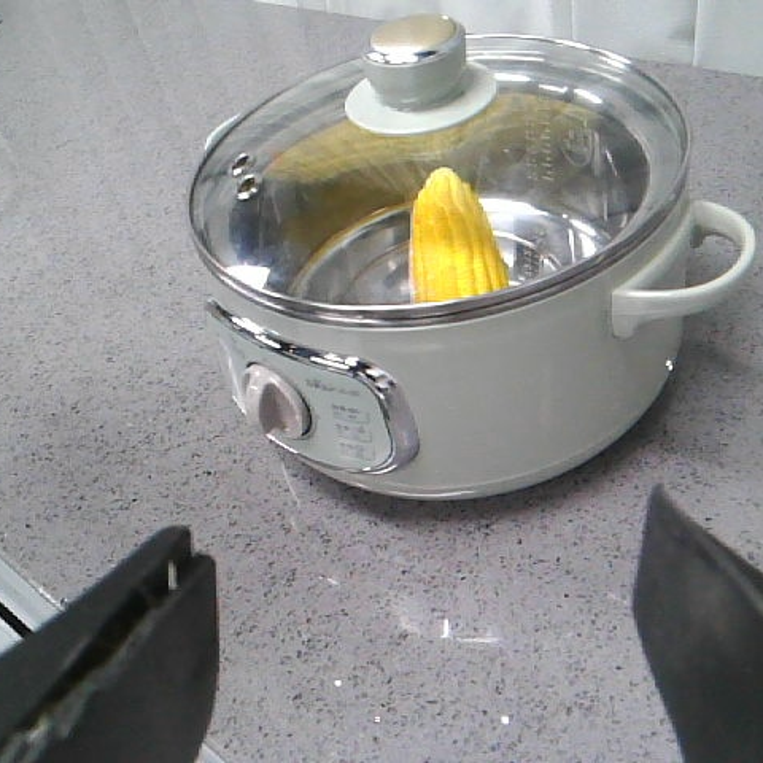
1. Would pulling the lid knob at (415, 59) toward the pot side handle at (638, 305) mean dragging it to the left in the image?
no
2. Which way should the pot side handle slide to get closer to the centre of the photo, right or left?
left
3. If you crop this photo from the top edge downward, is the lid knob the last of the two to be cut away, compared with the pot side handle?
no
